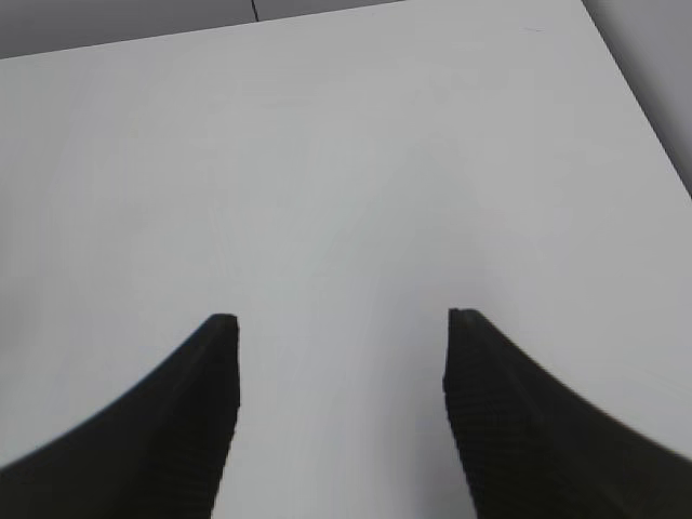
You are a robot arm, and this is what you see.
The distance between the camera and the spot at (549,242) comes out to 15.3 in.
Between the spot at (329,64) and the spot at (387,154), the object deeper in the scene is the spot at (329,64).
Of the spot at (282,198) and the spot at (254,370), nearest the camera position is the spot at (254,370).
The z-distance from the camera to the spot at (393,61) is 20.9 in.
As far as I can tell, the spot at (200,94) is 21.6 in from the camera.
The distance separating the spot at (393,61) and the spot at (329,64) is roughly 2.6 in.
